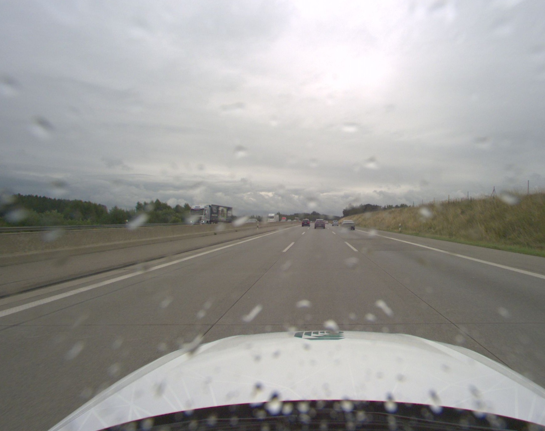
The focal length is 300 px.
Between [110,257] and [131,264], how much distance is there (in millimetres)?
1260

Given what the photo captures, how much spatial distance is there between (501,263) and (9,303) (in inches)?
495

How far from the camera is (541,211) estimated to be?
56.7 feet

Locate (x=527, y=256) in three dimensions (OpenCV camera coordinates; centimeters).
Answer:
(991, 157, 1039)

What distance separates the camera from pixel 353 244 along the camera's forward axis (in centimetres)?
1773

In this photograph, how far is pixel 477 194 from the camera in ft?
94.0

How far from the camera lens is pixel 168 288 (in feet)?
23.6

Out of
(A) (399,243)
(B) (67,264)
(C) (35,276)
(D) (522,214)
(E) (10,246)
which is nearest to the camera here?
(C) (35,276)

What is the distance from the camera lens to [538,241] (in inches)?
591

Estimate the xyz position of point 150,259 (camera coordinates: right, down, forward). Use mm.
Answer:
(-4687, 1716, 12782)

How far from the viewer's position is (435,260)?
10.1 meters

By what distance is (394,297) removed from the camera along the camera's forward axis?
5.44 meters

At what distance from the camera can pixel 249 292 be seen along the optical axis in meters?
6.51

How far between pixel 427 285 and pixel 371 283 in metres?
1.26

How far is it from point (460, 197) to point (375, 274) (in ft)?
108

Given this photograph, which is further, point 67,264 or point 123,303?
point 67,264

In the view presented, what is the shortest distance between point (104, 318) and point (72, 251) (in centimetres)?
807

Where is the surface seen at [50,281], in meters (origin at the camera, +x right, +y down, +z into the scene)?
(-5.45, 1.63, 8.45)

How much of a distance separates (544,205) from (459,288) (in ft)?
58.7

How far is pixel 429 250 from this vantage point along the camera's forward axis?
13.4 meters

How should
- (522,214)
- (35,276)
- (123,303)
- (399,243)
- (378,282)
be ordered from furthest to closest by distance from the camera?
(522,214), (399,243), (35,276), (378,282), (123,303)

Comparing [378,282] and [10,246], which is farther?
[10,246]
